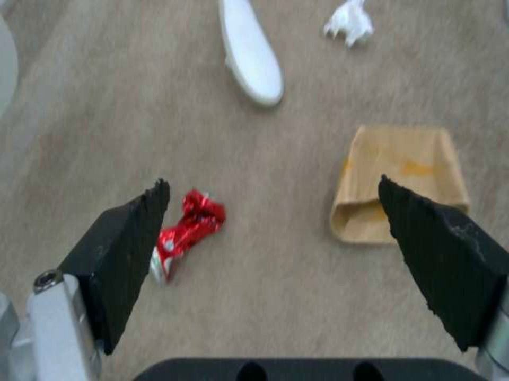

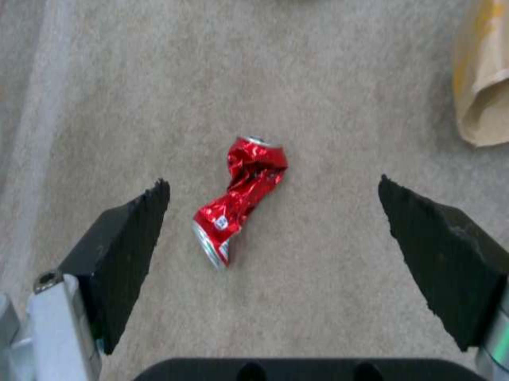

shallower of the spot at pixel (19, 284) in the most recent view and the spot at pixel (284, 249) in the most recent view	the spot at pixel (284, 249) in the most recent view
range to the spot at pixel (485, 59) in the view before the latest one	45.6 centimeters
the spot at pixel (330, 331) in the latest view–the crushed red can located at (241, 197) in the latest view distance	12.9 centimeters
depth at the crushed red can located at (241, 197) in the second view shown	26.2 centimeters
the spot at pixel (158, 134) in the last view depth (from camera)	35.1 centimeters
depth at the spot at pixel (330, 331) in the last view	24.3 centimeters
